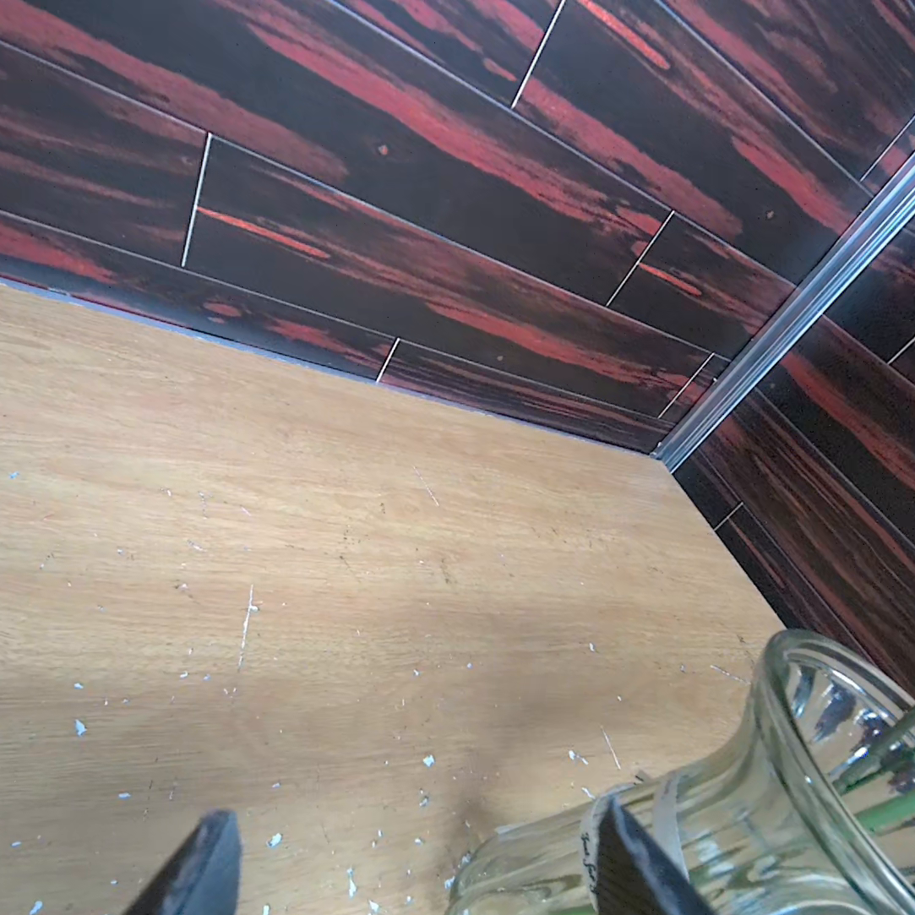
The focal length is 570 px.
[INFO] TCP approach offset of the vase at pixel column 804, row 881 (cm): 3
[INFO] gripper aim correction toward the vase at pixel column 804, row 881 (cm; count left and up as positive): [-11, -6]
